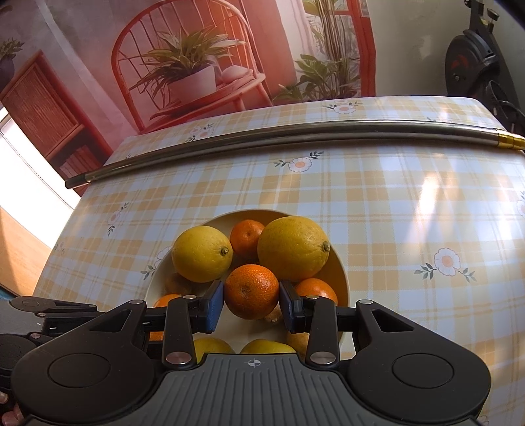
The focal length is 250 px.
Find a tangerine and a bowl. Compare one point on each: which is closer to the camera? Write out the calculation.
Tangerine: at (250, 287), depth ≈ 13.4 cm
Bowl: at (236, 330), depth ≈ 20.8 cm
Compare the depths: 13.4 < 20.8
Closer to the camera: tangerine
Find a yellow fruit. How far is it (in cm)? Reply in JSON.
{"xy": [201, 252], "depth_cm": 21.0}
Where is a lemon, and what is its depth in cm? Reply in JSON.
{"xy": [259, 345], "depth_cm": 15.9}
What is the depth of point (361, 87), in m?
0.785
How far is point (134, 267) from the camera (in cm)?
30.1
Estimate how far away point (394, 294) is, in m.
0.184
